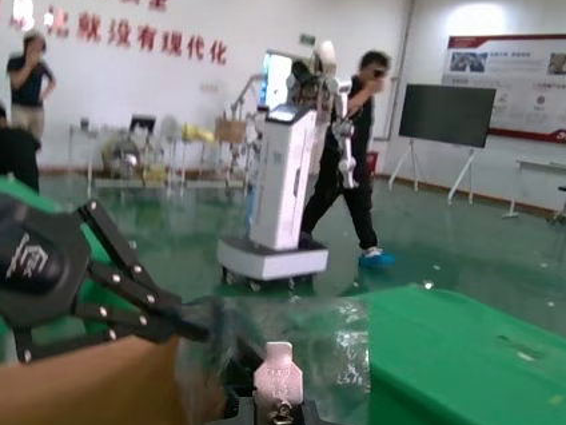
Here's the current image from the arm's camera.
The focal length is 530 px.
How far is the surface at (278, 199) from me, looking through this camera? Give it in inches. 131
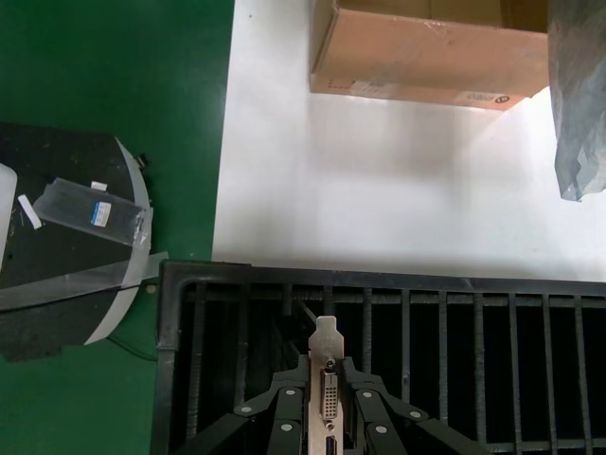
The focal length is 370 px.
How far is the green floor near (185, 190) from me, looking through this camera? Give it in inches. 41
